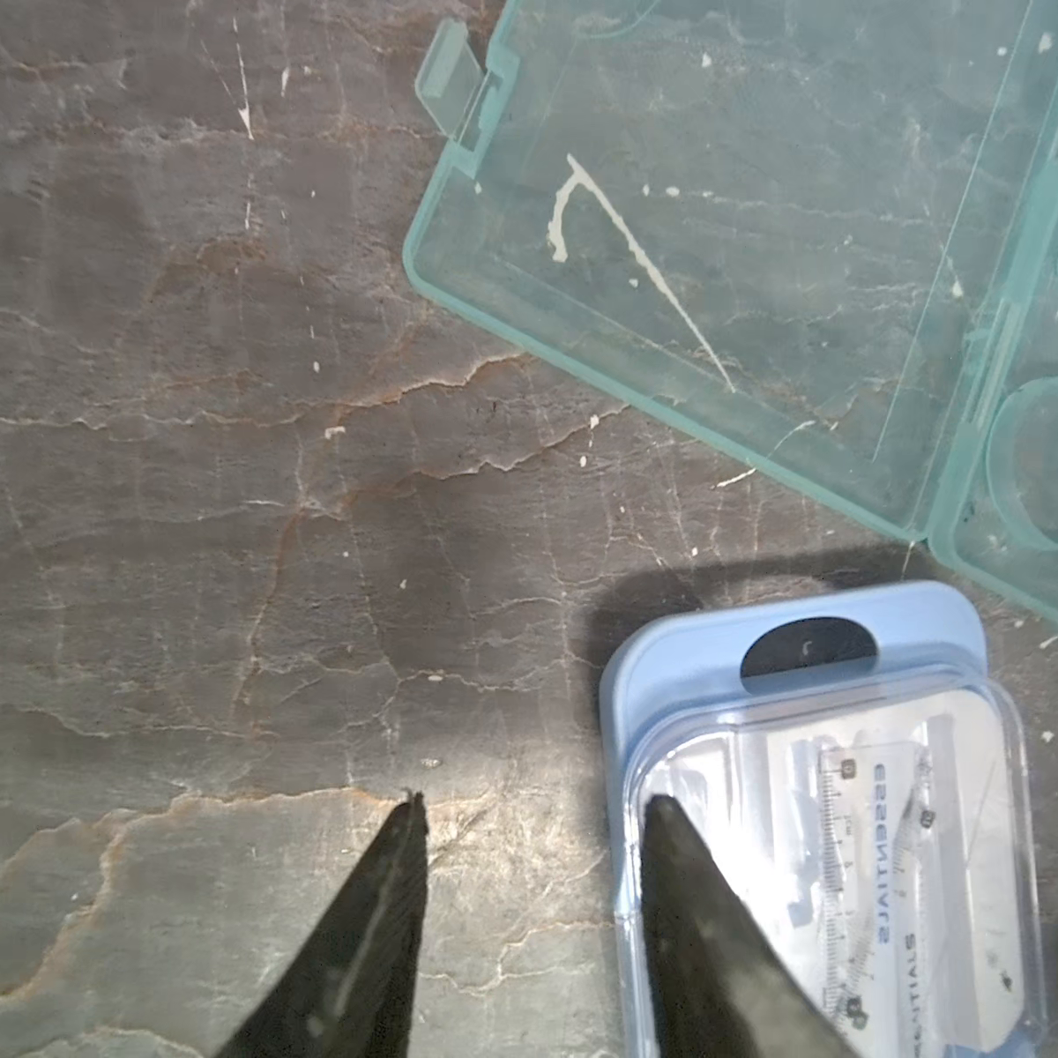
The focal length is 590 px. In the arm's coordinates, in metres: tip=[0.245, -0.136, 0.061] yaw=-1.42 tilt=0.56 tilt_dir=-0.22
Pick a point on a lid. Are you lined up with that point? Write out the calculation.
Lid: pixel (843, 777)
Spot straight below the gripper: (489, 742)
Gap right in the picture ≈ 0.078 m
Gap up in the picture ≈ -0.006 m
Picture right, in the arm's axes = (cos(yaw), sin(yaw)) = (cos(-1.42), sin(-1.42)) = (0.150, -0.989)
Picture up, in the arm's axes = (-sin(yaw), cos(yaw)) = (0.989, 0.150)
Move = gap right * picture right + gap up * picture up = 0.078 * (0.150, -0.989) + (-0.006) * (0.989, 0.150) = (0.006, -0.078) m
New position = tip + move = (0.245, -0.136) + (0.006, -0.078) = (0.251, -0.214) m
Length of the move = sqrt(0.006^2 + (-0.078)^2) = 0.078 m
Lined up (within 0.02 m)? 0.078 >= 0.02, so no
